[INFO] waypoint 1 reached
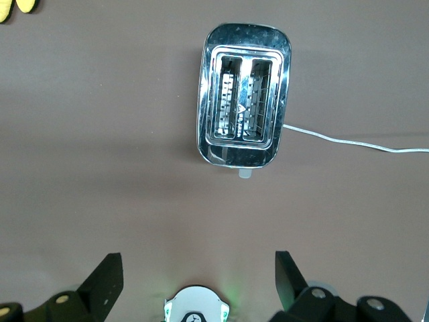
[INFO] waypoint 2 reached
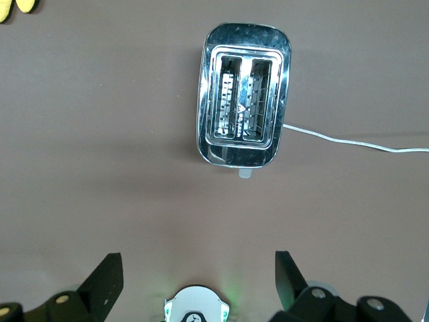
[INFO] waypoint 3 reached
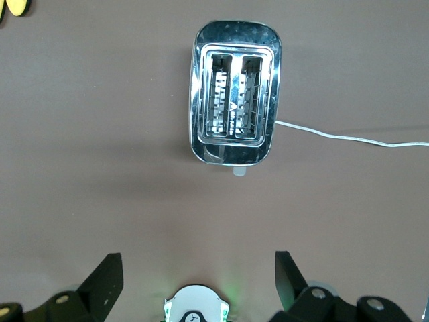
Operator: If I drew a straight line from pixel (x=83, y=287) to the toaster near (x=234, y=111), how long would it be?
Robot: A string stretched from pixel (x=83, y=287) to the toaster near (x=234, y=111) would measure 0.384 meters.
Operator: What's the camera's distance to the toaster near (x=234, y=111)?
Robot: The toaster near (x=234, y=111) sits 0.458 meters from the camera.
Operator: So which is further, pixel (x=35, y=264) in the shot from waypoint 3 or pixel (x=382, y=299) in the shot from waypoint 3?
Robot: Between pixel (x=35, y=264) in the shot from waypoint 3 and pixel (x=382, y=299) in the shot from waypoint 3, the greater distance from the camera belongs to pixel (x=35, y=264) in the shot from waypoint 3.
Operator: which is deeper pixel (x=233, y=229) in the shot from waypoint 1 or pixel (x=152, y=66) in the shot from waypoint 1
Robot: Of the two, pixel (x=233, y=229) in the shot from waypoint 1 and pixel (x=152, y=66) in the shot from waypoint 1, the farther is pixel (x=233, y=229) in the shot from waypoint 1.
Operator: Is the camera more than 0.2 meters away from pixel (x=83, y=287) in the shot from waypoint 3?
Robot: no
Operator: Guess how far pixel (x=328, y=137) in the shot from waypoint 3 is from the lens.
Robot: Judging by eye, pixel (x=328, y=137) in the shot from waypoint 3 is 0.642 meters from the camera.
